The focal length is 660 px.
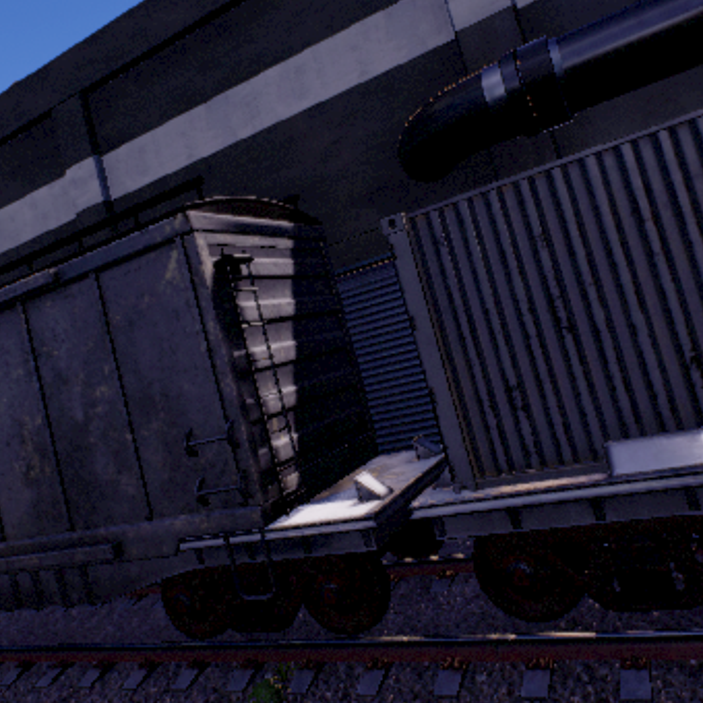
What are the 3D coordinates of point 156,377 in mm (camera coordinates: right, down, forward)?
(-2180, 261, 7294)

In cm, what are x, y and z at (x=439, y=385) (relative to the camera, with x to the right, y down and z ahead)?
(80, 29, 622)

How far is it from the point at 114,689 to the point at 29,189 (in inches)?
459

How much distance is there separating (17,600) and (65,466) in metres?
2.32

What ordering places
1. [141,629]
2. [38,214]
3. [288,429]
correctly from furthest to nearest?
[38,214] > [141,629] > [288,429]

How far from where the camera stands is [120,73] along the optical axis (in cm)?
1346

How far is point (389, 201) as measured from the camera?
11.3 m

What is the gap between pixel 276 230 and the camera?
832cm

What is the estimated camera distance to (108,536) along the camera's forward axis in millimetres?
7832

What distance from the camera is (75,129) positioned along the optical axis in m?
14.0

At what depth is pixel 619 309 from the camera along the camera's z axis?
555cm

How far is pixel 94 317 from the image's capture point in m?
7.61

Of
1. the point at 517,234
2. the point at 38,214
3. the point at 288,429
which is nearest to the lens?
the point at 517,234

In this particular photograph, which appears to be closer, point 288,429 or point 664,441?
point 664,441

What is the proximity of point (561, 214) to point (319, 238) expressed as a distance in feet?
14.3

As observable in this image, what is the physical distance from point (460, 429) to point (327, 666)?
287cm

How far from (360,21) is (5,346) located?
783 cm

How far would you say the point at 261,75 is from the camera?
39.6 feet

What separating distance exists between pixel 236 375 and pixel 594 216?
3.78 metres

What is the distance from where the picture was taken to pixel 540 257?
18.8 feet

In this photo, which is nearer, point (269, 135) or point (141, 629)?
point (141, 629)

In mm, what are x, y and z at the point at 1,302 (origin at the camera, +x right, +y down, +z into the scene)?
(-4385, -628, 8042)

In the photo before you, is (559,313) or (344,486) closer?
(559,313)
